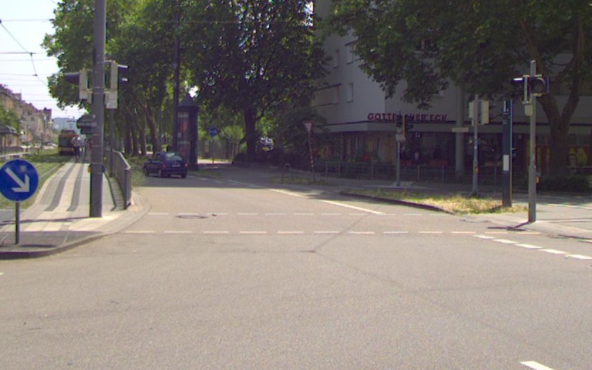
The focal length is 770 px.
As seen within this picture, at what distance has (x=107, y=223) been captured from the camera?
14.4 metres

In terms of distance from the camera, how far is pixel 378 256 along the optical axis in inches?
427

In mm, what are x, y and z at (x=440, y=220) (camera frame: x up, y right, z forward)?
(-730, 3087, 17017)

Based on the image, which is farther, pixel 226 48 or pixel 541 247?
pixel 226 48

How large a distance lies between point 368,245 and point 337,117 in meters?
47.9

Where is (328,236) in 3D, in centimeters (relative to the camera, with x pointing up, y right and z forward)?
(-83, 53, 1320)

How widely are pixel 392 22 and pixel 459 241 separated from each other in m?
22.6

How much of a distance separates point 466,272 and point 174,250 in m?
4.04

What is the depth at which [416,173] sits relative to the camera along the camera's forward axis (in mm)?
44473

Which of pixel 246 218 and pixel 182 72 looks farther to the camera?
pixel 182 72

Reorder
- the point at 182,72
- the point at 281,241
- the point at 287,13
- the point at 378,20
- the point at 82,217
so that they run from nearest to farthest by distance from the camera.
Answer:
the point at 281,241 < the point at 82,217 < the point at 378,20 < the point at 287,13 < the point at 182,72

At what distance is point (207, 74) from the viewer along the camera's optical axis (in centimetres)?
5502

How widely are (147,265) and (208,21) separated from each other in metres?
47.0

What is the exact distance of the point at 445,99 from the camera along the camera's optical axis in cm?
5125

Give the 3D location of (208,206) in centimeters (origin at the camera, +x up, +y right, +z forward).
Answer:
(-53, -230, 1975)

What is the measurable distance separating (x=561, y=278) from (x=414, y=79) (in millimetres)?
33806

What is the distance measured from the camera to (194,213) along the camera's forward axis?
56.8 ft

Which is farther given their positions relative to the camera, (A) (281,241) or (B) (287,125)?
(B) (287,125)

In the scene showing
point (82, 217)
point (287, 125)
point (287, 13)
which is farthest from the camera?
point (287, 13)

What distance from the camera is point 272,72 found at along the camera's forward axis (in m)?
55.8

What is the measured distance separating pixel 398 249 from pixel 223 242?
8.79ft

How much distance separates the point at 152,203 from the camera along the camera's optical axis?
19988mm

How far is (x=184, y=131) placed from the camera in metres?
51.2
